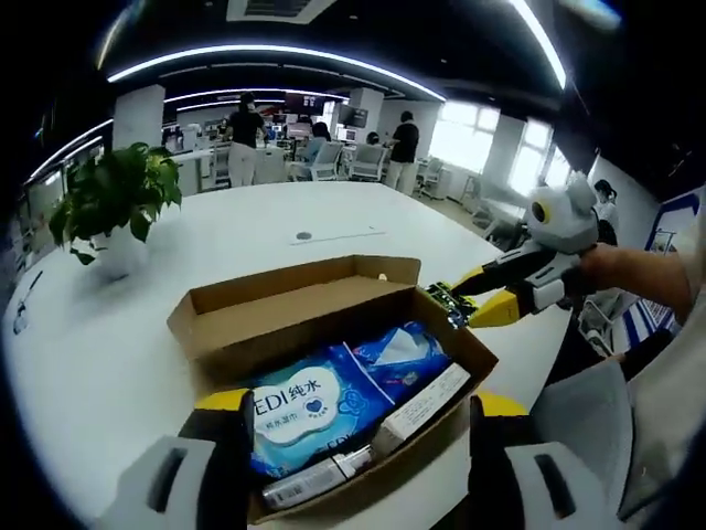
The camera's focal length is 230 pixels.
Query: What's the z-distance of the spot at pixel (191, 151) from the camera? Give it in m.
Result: About 3.19 m.
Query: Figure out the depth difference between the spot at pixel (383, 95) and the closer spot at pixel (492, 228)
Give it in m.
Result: Estimated 2.48 m.
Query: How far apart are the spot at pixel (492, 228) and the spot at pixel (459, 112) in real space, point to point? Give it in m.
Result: ~3.67 m
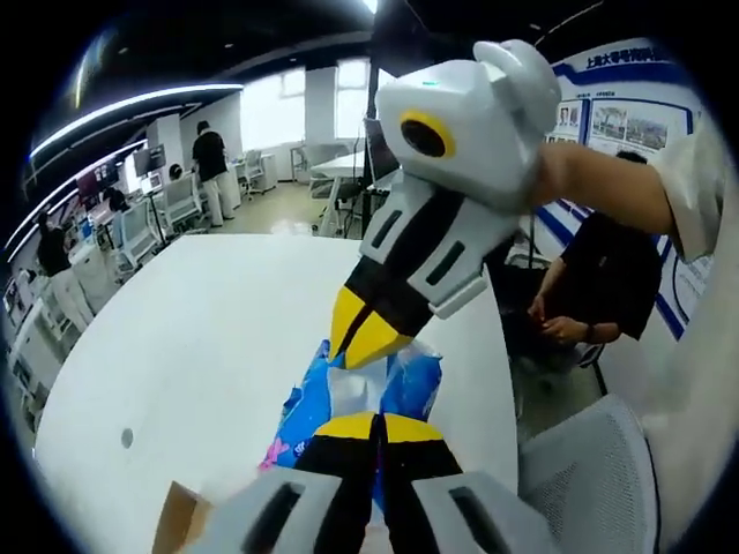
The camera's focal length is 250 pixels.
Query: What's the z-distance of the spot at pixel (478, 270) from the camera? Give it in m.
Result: About 0.11 m.
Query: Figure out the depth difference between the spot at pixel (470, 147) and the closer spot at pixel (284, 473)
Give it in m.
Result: Estimated 0.02 m.
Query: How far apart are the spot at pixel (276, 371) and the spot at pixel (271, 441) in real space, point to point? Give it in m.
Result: ~0.12 m
